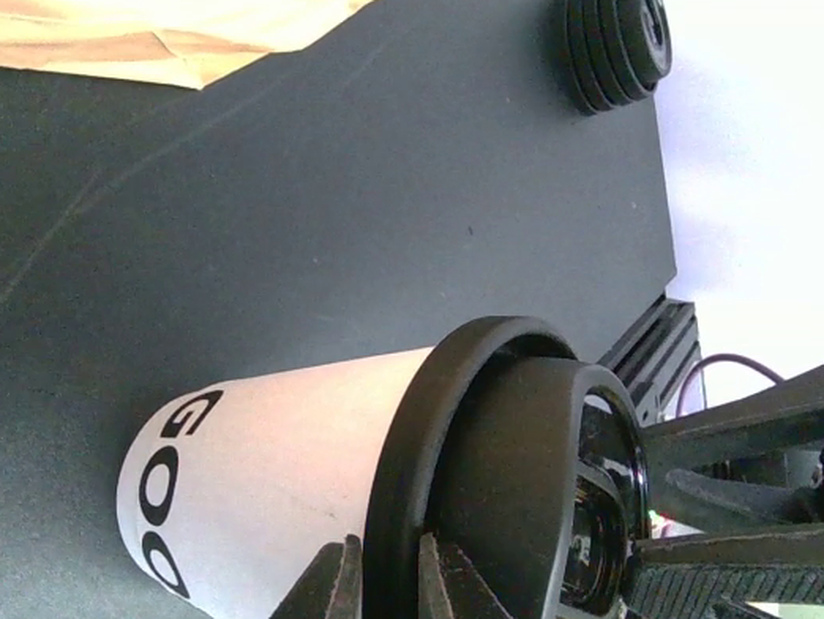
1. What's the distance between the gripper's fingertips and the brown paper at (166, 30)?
4.6 in away.
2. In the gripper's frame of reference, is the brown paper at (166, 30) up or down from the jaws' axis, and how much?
Shift 3.1 in up.
